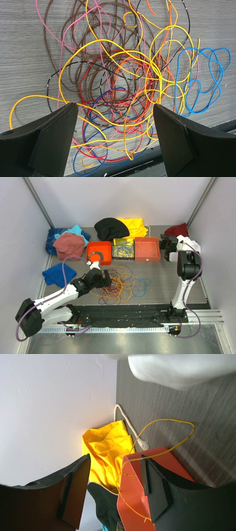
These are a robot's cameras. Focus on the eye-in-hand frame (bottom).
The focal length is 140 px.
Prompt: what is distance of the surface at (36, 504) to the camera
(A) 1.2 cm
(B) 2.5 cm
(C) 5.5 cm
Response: C

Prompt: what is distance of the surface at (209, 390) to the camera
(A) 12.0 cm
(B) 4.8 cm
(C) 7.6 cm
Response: A

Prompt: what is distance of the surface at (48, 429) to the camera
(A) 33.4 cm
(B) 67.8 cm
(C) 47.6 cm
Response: A

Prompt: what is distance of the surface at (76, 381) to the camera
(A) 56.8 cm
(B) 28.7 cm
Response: B

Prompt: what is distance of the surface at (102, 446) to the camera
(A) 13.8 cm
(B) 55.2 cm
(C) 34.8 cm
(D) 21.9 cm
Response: C

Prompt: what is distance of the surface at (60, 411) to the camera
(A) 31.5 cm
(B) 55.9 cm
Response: A

